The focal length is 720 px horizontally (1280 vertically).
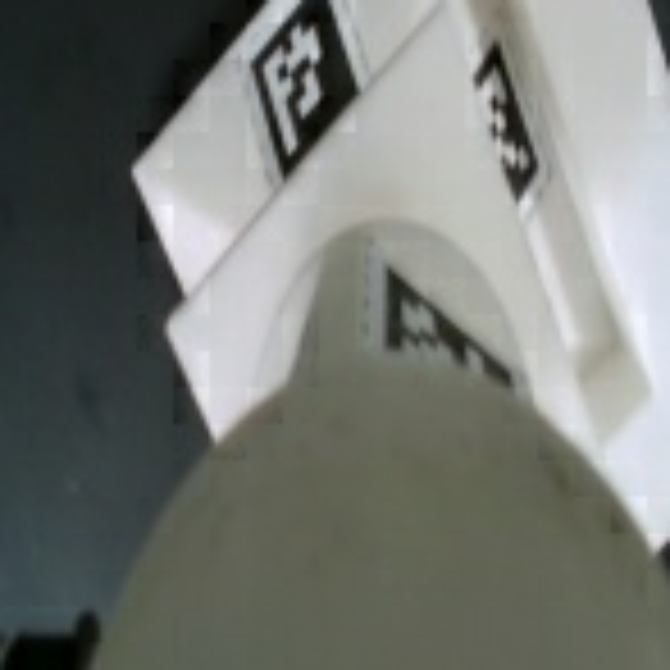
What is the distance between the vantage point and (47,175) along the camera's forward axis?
7.11 inches

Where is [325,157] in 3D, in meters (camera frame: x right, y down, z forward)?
(-0.001, -0.016, 0.117)

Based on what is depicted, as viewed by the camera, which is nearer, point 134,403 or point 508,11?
point 508,11

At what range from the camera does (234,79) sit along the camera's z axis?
0.16 metres

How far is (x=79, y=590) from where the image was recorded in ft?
0.66

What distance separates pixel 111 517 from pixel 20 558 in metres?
0.03

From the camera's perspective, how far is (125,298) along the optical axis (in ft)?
0.61

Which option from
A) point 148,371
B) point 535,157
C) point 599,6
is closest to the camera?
point 599,6

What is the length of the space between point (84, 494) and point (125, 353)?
0.03 m

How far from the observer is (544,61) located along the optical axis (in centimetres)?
14.6

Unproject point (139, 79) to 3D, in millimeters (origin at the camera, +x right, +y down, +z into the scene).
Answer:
(-48, -35, 176)

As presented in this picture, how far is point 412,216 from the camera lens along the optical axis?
118 millimetres

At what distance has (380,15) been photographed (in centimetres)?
15.4

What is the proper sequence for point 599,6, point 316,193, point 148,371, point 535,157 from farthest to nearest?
point 148,371 > point 535,157 > point 599,6 > point 316,193

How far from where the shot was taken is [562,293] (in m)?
0.17

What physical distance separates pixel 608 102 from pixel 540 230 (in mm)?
26

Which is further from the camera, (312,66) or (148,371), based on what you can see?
(148,371)

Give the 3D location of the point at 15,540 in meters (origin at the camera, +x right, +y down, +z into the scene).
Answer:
(-0.088, 0.032, 0.199)

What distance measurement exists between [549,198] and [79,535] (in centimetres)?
13.3

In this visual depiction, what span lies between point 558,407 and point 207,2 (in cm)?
9.9

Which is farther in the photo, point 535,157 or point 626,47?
point 535,157

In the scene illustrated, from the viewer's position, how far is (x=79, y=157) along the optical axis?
0.18 metres
